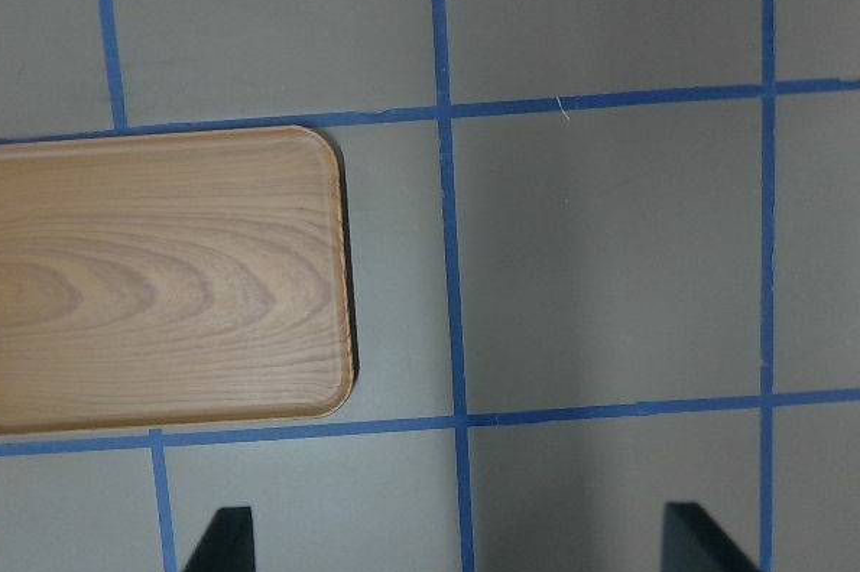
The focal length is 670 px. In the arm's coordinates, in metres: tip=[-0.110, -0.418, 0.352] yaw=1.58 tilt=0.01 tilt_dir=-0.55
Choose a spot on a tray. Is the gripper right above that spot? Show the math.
Tray: at (135, 279)
Where the gripper would land: (420, 301)
Offset right in the picture ~ -0.219 m
Offset up in the picture ~ 0.020 m
Picture right, in the arm's axes = (cos(yaw), sin(yaw)) = (cos(1.58), sin(1.58)) = (-0.009, 1.000)
Picture up, in the arm's axes = (-sin(yaw), cos(yaw)) = (-1.000, -0.009)
Move = offset right * picture right + offset up * picture up = -0.219 * (-0.009, 1.000) + 0.020 * (-1.000, -0.009) = (-0.018, -0.219) m
New position = tip + move = (-0.110, -0.418) + (-0.018, -0.219) = (-0.128, -0.637) m
Distance to move = sqrt((-0.018)**2 + (-0.219)**2) = 0.220 m
Lined up (within 0.02 m)? 0.220 >= 0.02, so no
